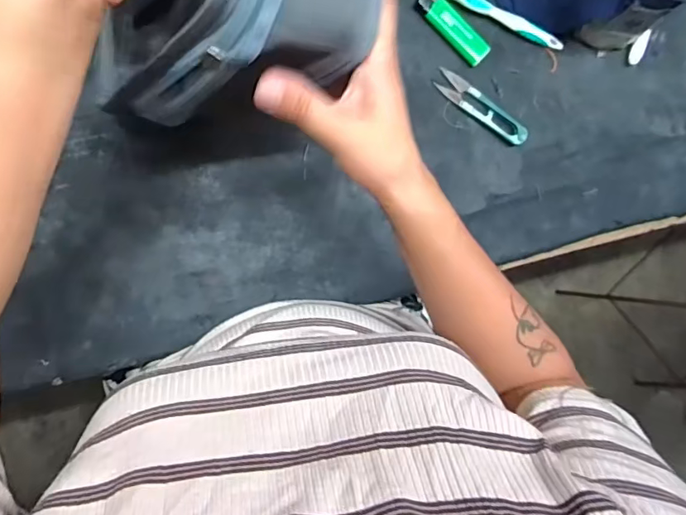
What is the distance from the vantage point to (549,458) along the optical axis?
24.2 cm

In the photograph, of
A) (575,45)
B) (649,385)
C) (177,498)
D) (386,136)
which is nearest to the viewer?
(177,498)

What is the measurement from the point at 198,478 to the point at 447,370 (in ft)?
0.45

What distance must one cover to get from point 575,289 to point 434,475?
127.3 cm

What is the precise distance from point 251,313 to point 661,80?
46.6cm

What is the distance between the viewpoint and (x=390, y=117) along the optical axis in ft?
0.97

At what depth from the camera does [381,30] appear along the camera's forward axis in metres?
0.28

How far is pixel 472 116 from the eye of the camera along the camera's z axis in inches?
19.12

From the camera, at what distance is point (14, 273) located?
0.895 ft

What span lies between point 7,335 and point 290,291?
24.1cm

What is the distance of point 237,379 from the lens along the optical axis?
0.28 meters

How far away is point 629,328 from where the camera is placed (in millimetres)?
1358

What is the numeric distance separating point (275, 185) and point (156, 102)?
158mm

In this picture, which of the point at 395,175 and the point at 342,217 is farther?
the point at 342,217

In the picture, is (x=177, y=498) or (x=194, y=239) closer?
(x=177, y=498)

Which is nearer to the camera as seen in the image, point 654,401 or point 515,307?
point 515,307

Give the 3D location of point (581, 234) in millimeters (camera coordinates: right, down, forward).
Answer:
(232, -24, 512)

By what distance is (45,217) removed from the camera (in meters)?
0.41

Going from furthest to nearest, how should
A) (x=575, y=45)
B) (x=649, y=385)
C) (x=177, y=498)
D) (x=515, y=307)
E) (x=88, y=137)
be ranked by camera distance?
(x=649, y=385), (x=575, y=45), (x=88, y=137), (x=515, y=307), (x=177, y=498)

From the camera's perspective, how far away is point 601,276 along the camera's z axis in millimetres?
1406

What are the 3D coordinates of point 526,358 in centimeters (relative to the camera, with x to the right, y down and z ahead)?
(12.6, 7.0, 36.3)

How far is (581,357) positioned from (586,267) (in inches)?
10.49

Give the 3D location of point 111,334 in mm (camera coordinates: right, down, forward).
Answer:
(-205, 67, 433)
